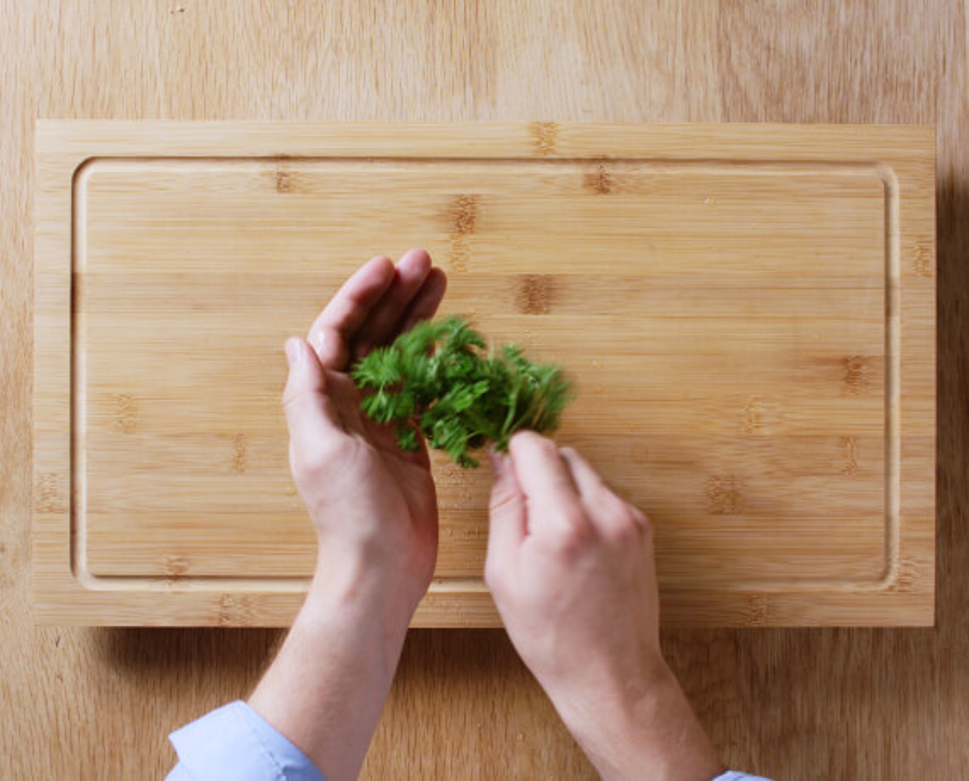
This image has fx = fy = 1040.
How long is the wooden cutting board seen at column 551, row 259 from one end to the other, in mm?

around 506mm

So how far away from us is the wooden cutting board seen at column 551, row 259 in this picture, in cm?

Depth: 58.7cm.

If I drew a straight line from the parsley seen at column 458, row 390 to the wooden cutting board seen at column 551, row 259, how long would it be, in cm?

Around 10.9cm.

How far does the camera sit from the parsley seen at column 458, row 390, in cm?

Depth: 52.6cm.

